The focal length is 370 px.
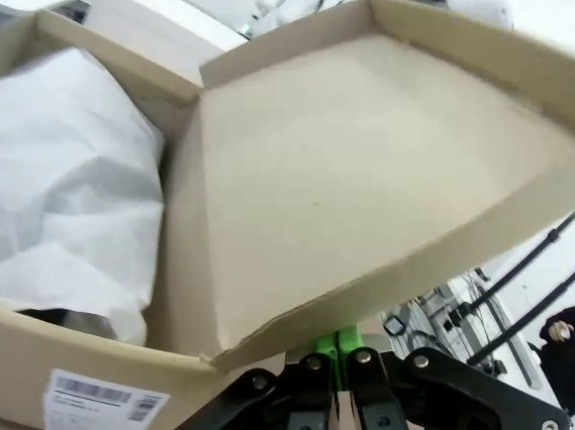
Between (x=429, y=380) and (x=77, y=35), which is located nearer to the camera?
(x=429, y=380)

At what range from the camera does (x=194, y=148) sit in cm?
30.1

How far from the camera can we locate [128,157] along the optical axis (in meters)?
0.252

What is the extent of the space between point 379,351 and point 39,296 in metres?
0.119

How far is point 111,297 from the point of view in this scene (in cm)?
12.7

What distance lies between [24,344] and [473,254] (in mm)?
155

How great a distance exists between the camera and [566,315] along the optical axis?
113.6 cm

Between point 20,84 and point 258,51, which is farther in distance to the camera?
point 258,51

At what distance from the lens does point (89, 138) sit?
21.7 centimetres

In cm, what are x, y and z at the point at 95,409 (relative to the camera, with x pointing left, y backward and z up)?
(8.8, -13.5, -8.9)

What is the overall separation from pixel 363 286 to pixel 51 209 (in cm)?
16.4

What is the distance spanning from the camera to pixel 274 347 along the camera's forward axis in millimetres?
121

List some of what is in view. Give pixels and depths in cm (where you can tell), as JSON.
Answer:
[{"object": "box", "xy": [3, 346], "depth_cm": 9.7}, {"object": "lid", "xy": [357, 172]}]

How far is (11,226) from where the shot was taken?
14.8 cm

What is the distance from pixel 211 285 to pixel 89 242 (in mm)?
62

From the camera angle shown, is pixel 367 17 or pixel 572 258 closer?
pixel 367 17

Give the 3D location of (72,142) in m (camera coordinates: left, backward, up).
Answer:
(0.135, -0.201, 0.047)

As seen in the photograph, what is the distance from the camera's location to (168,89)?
1.219 feet
